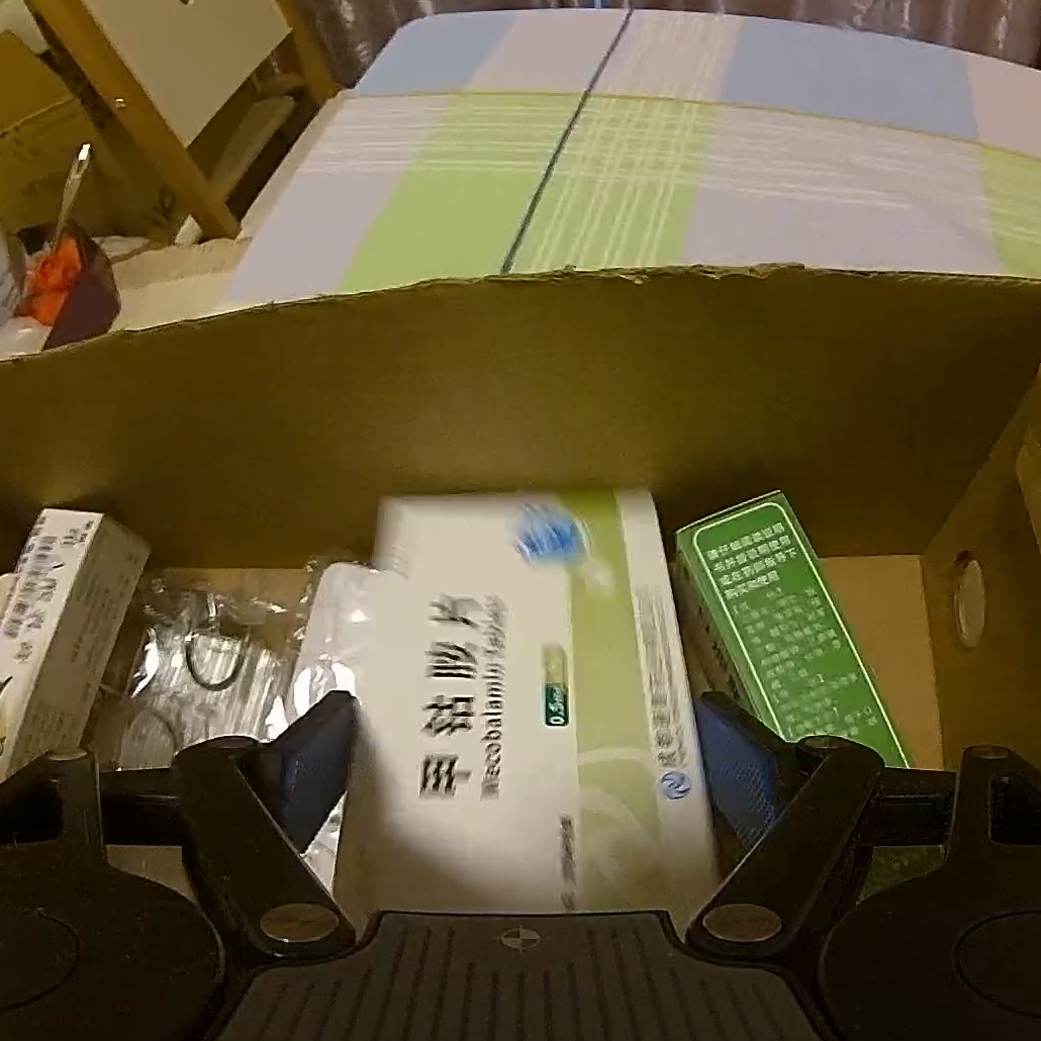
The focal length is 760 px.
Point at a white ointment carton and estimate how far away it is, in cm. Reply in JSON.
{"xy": [37, 635], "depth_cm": 19.9}
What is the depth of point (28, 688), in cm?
19.1
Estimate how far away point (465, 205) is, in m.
0.336
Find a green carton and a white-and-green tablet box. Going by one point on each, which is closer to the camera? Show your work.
Green carton: at (785, 625), depth ~ 16.9 cm
White-and-green tablet box: at (523, 635), depth ~ 13.0 cm
Depths: 13.0 < 16.9
Closer to the camera: white-and-green tablet box
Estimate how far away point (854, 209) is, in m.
0.296
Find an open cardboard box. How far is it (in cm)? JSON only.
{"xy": [482, 352], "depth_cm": 15.2}
